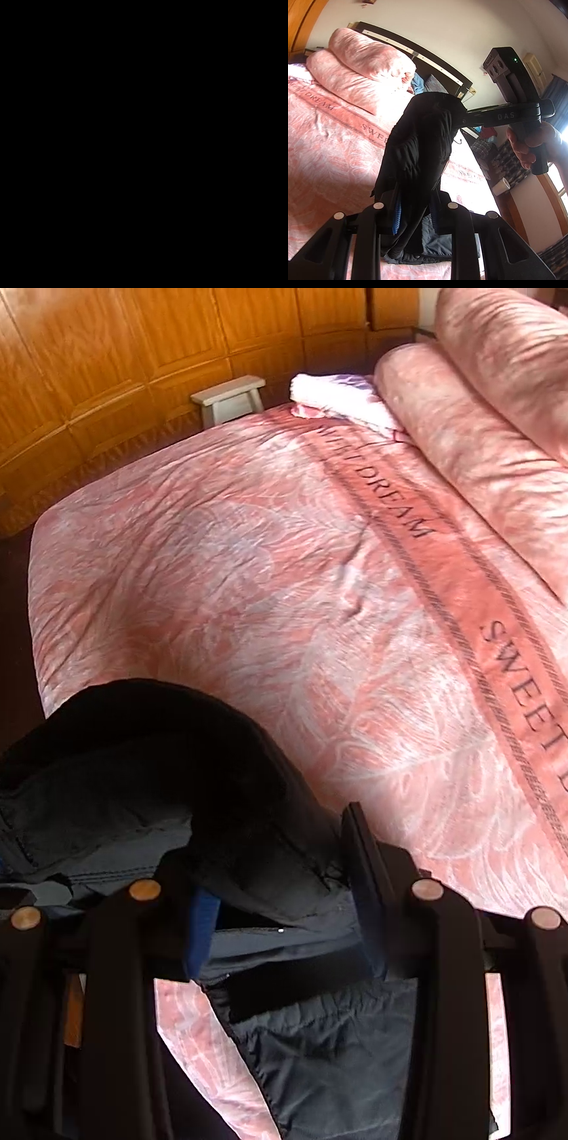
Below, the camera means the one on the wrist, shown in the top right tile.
Roughly how far is the spot at pixel (470, 137) from the spot at pixel (343, 77) in the actual scene? Answer in m. Digits only.
1.957
Which of the spot at pixel (423, 90) or the spot at pixel (470, 137) is the shorter distance from the camera?
spot at pixel (423, 90)
Depth reading at the spot at pixel (382, 221)? Answer in m. Digits only.
0.064
Give me the range from the camera to the spot at pixel (343, 77). Answer in m. Digits only.
0.544
